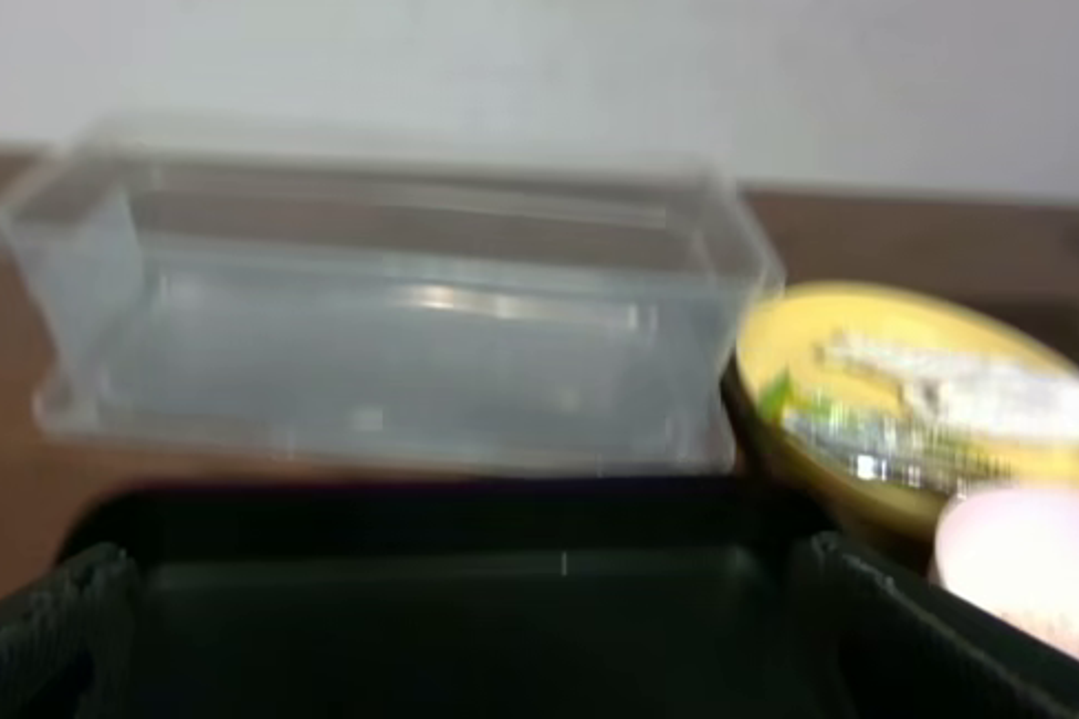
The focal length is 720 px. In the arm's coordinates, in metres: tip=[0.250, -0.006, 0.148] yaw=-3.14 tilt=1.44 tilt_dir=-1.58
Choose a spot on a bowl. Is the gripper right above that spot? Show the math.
Bowl: at (1044, 549)
Where the gripper would land: below the image
Error right in the image ≈ 0.231 m
Error up in the image ≈ 0.115 m
Image right, in the arm's axes = (cos(yaw), sin(yaw)) = (cos(-3.14), sin(-3.14)) = (-1.000, -0.002)
Image up, in the arm's axes = (-sin(yaw), cos(yaw)) = (0.002, -1.000)
Move = error right × image right + error up × image up = 0.231 × (-1.000, -0.002) + 0.115 × (0.002, -1.000) = (-0.231, -0.115) m
Goal = tip + move = (0.250, -0.006) + (-0.231, -0.115) = (0.019, -0.121) m
Distance to move = √((-0.231)² + (-0.115)²) = 0.258 m
Lined up (within 0.02 m)? 0.258 ≥ 0.02, so no
